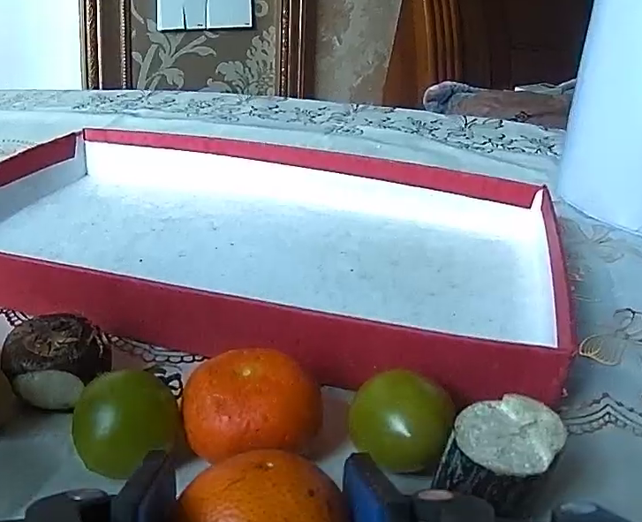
Does the dark bulb at (56,357) lie beyond 51 centimetres of the camera? Write 1 for yes and 0 for no.
Answer: 0
Compared with the tray at (223,319), is pixel (639,300) farther from the camera? Write 1 for yes and 0 for no.
Answer: 1
Can you tell me whether pixel (71,511) or pixel (335,3) is closer to the camera?
Answer: pixel (71,511)
how much farther is pixel (439,83) compared to pixel (223,185)
Answer in cm.
Answer: 85.6 centimetres
Depth reading at pixel (436,87)? Answer in cm.
Answer: 125.5 centimetres
What's the spatial distance between the tray at (223,319) and the dark bulb at (56,357)? Answer in cm.
Answer: 6.3 centimetres
In three-dimensional space, how far apart are pixel (71,511) and pixel (439,83)? Answer in cm.
Answer: 129.0 centimetres
